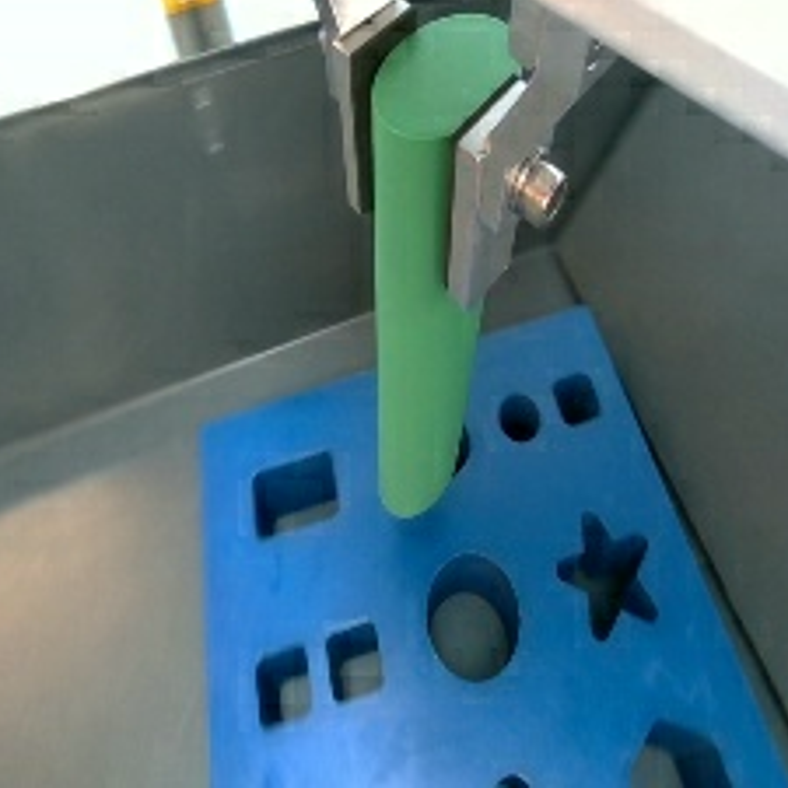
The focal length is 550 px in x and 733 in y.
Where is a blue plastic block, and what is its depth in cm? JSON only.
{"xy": [621, 649], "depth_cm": 24.1}
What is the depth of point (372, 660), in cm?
28.8
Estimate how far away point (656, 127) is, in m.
0.346
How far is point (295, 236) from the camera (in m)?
0.348
